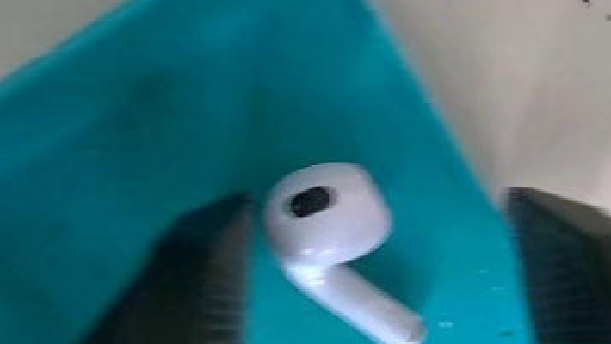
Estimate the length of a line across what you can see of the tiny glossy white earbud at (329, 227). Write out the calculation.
Physical span ≈ 2.5 cm
Endpoints: (312, 165), (359, 330)
Span in the image = √((359 − 312)² + (330 − 165)²) = 172 px
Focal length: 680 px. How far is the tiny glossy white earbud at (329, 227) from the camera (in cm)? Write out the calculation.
Distance from the camera = focal length × physical span ÷ span in the image = 680 × 2.5 ÷ 172 = 9.9 cm
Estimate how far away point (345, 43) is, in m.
0.106
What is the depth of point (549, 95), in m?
0.116
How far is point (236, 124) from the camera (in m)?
0.105
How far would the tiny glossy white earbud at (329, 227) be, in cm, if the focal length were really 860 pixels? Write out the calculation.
Distance from the camera = focal length × physical span ÷ span in the image = 860 × 2.5 ÷ 172 = 12.5 cm
